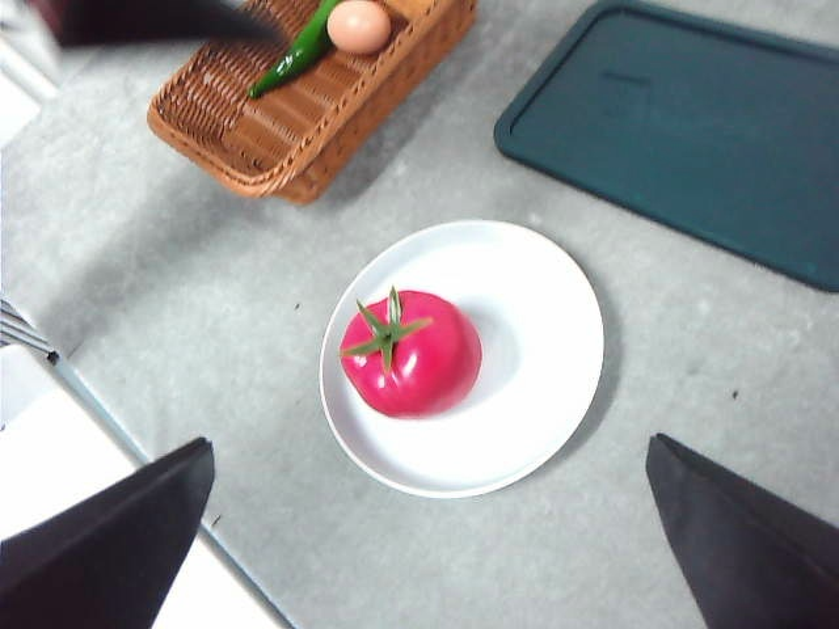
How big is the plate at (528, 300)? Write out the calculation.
True size ≈ 18.4 cm
Opposite edges: (320, 359), (602, 359)
Apparent size = 602 - 320 = 282 px
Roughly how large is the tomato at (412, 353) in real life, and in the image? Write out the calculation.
True size ≈ 8.3 cm
Opposite edges: (341, 353), (481, 353)
Apparent size = 481 - 341 = 140 px
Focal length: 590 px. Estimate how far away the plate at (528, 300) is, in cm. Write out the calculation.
Depth = focal length * true size / apparent size = 590 * 18.4 / 282 = 38.5 cm
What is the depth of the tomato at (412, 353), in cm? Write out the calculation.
Depth = focal length * true size / apparent size = 590 * 8.3 / 140 = 35.0 cm
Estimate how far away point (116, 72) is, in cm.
67.3
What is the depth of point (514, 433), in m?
0.353
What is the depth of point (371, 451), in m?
0.371
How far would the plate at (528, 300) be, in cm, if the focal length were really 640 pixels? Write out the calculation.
Depth = focal length * true size / apparent size = 640 * 18.4 / 282 = 41.8 cm
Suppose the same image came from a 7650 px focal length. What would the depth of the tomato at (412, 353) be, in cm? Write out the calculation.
Depth = focal length * true size / apparent size = 7650 * 8.3 / 140 = 453.5 cm
